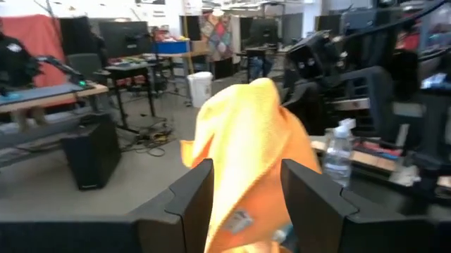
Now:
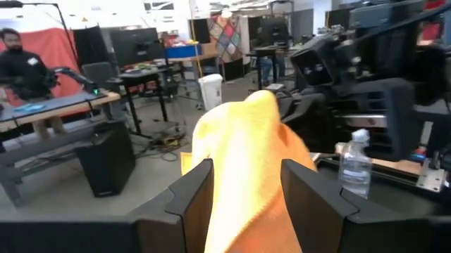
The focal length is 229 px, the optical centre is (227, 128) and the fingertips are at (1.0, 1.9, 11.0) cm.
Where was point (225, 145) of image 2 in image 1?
[230, 126]
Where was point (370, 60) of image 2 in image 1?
[356, 58]
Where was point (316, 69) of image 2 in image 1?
[308, 63]
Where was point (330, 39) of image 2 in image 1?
[321, 36]
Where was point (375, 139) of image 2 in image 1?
[360, 122]
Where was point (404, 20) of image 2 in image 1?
[386, 23]
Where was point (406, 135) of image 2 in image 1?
[385, 118]
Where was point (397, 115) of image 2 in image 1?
[377, 98]
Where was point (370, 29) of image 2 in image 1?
[357, 30]
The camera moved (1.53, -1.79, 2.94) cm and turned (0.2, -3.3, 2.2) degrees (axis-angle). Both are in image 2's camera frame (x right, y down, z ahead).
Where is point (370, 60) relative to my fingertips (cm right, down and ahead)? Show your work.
Match in image 1: (356, 58)
Lens distortion: small
Corrected for the turn = (356, 58) rotated by (-0.2, 3.3, -2.2) degrees = (371, 51)
Parallax in y = 51 - 60 = -9 px, too small to triangulate
Estimated depth ~ 24.4 cm
Right of the camera ~ 15.4 cm
Down from the camera ~ -7.4 cm
From the fingertips = (right, down, depth) - fingertips = (15.4, -7.4, 24.4) - (1.0, 1.9, 11.0) = (14.4, -9.3, 13.4) cm
Between the fingers? no
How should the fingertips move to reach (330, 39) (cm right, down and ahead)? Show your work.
Match in image 1: (321, 36)
Lens distortion: small
Corrected for the turn = (321, 36) rotated by (-0.2, 3.3, -2.2) degrees = (333, 31)
Parallax in y = 31 - 39 = -8 px, too small to triangulate
Estimated depth ~ 21.9 cm
Right of the camera = (x - centre x) * depth / focal length = (330 - 227) * 21.9 / 229 = 9.9 cm
Down from the camera = (y - centre y) * depth / focal length = (39 - 128) * 21.9 / 229 = -8.5 cm
From the fingertips = (right, down, depth) - fingertips = (9.9, -8.5, 21.9) - (1.0, 1.9, 11.0) = (8.9, -10.4, 10.9) cm
Between the fingers? no
